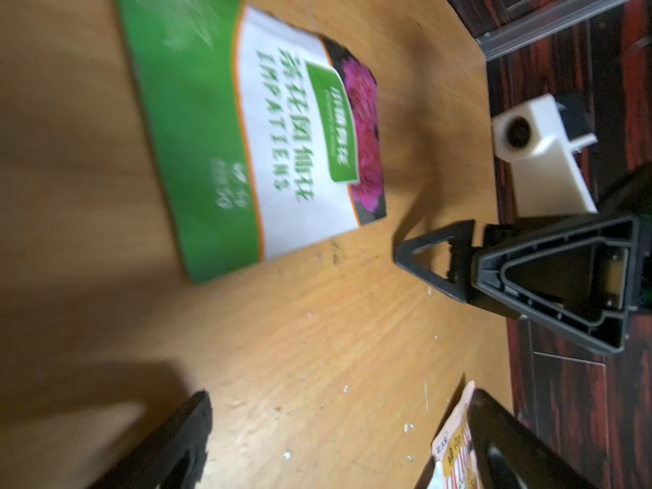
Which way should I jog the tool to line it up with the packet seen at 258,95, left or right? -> left
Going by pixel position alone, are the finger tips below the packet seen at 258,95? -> yes
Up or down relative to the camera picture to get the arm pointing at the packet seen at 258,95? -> up
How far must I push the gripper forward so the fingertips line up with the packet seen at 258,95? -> 72 millimetres
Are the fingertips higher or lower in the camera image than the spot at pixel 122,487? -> higher
